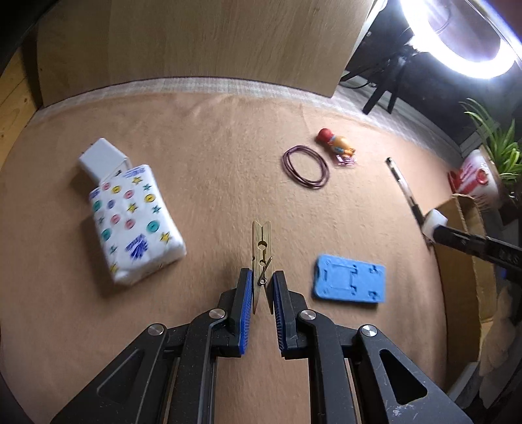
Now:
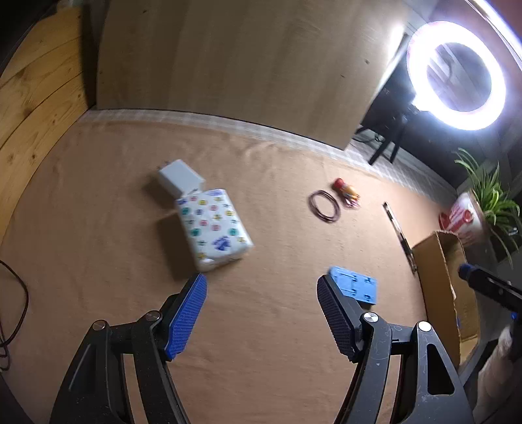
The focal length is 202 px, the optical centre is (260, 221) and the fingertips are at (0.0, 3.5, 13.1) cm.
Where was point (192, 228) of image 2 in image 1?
[103, 230]
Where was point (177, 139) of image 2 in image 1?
[113, 114]
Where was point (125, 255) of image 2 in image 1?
[51, 274]
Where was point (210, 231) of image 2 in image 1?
[123, 230]
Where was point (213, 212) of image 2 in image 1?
[128, 201]
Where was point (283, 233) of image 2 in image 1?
[242, 213]
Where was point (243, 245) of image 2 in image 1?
[167, 245]
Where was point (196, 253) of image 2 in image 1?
[109, 265]
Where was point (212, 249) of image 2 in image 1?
[126, 256]
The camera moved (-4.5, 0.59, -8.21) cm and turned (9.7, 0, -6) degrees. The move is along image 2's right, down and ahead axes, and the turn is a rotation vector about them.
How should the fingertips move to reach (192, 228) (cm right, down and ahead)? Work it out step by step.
In image 1: (103, 230)
Lens distortion: too large to triangulate
Depth ≈ 19.0 cm
Right of the camera ≈ -6.7 cm
Down from the camera ≈ 0.7 cm
From the fingertips = (right, down, depth) - fingertips = (-6.7, 0.7, 19.0) - (0.0, 3.5, 13.1) = (-6.7, -2.8, 5.9) cm
Would the fingertips close on that exact spot? no
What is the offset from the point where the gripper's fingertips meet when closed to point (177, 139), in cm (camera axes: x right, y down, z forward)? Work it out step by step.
In image 1: (113, 114)
Lens distortion: too large to triangulate
Depth ≈ 28.9 cm
Right of the camera ≈ -13.5 cm
Down from the camera ≈ -13.4 cm
From the fingertips = (right, down, depth) - fingertips = (-13.5, -13.4, 28.9) - (0.0, 3.5, 13.1) = (-13.5, -16.9, 15.8) cm
Would the fingertips close on that exact spot? no
